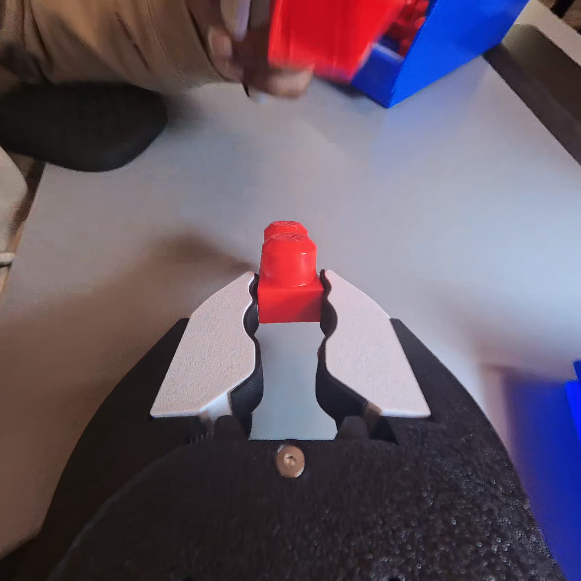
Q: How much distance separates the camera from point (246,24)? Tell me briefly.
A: It's roughly 136 millimeters from the lens.
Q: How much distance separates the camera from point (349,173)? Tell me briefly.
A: It's roughly 252 millimeters from the lens.
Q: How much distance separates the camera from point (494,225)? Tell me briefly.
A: It's roughly 229 millimeters from the lens.
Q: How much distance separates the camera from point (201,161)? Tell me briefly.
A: It's roughly 252 millimeters from the lens.
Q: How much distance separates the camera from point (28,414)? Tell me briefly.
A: It's roughly 155 millimeters from the lens.
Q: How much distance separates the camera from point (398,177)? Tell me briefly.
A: It's roughly 252 millimeters from the lens.
